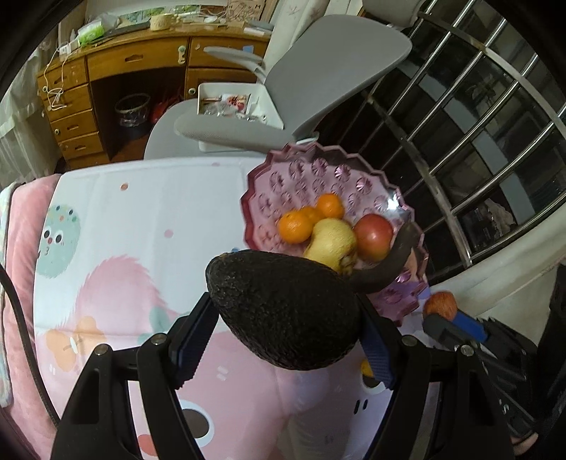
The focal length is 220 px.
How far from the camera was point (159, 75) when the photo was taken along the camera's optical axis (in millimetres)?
865

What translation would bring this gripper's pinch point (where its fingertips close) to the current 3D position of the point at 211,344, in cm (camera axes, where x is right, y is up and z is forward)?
(-7.8, -8.0, 8.3)

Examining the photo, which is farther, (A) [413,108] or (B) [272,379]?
(A) [413,108]

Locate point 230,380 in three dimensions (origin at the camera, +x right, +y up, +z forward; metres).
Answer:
(-0.057, -0.155, 0.201)

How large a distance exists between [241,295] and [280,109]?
2.103 ft

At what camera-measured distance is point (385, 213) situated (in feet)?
1.090

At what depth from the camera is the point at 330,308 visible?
8.7 centimetres

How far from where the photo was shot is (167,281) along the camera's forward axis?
0.227 meters

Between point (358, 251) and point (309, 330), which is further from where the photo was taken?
point (358, 251)

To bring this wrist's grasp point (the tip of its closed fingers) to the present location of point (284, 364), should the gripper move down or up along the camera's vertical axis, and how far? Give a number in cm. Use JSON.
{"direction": "down", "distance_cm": 2.1}

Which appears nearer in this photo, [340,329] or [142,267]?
[340,329]

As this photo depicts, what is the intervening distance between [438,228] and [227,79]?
0.984 meters

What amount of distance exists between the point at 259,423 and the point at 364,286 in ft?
0.689

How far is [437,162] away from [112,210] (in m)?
0.657

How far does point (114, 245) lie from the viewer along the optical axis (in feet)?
0.718

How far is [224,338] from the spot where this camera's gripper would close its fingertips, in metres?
0.134

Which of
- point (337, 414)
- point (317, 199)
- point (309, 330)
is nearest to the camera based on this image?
point (309, 330)

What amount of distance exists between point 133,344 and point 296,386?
196 millimetres

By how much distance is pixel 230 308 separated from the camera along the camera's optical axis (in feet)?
0.302

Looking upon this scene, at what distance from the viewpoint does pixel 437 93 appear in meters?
0.351

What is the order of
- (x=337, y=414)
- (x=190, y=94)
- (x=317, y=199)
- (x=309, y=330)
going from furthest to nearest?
(x=190, y=94), (x=317, y=199), (x=337, y=414), (x=309, y=330)

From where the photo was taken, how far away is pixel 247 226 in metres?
0.213

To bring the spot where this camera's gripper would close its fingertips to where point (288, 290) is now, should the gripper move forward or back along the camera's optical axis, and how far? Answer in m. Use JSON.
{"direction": "back", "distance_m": 0.042}

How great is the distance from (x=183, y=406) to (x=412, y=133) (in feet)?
2.356

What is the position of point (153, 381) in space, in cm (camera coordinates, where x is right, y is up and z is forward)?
(-4.2, -4.6, 5.0)

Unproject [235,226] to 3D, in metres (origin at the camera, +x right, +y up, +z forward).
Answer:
(-0.062, 0.018, 0.285)

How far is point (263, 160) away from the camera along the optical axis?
1.158ft
